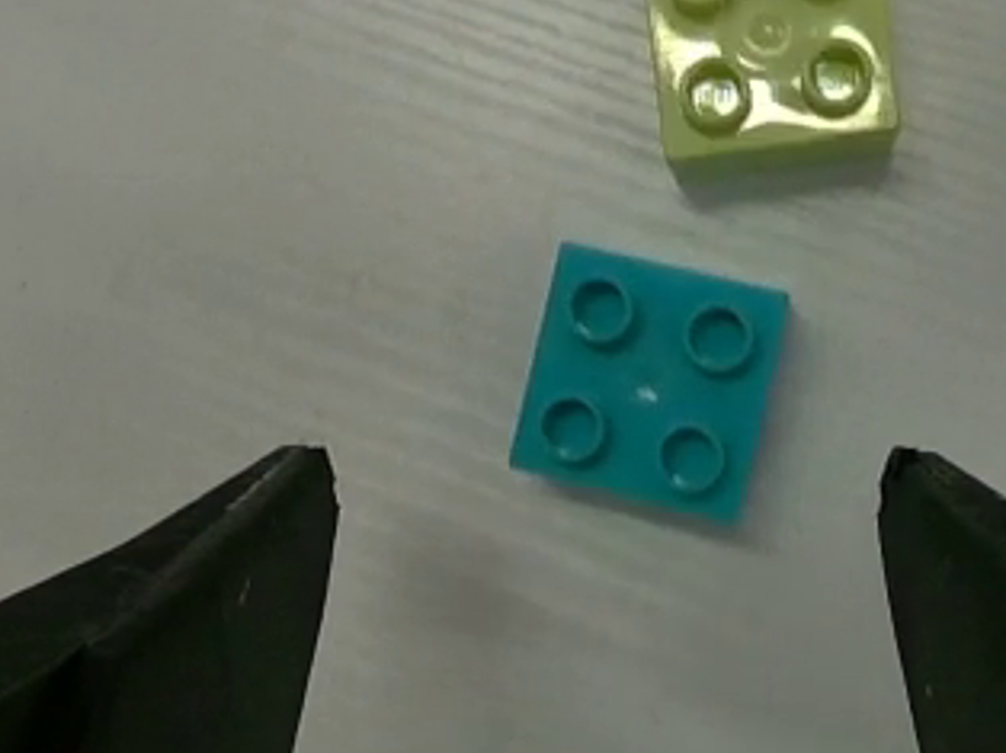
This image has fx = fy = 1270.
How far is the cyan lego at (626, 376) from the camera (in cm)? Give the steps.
True size ~ 3.1 cm
Endpoints: (536, 355), (764, 410)
Size in the image = sqrt((764 - 536)**2 + (410 - 355)**2) = 235 px
Depth = focal length * true size / size in the image = 1270 * 3.1 / 235 = 16.8 cm
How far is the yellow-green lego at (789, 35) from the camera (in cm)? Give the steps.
True size ~ 3.0 cm
Endpoints: (655, 51), (887, 25)
Size in the image = sqrt((887 - 655)**2 + (51 - 25)**2) = 233 px
Depth = focal length * true size / size in the image = 1270 * 3.0 / 233 = 16.4 cm
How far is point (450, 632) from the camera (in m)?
0.186
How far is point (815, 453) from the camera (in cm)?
18.0
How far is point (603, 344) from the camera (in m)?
0.165
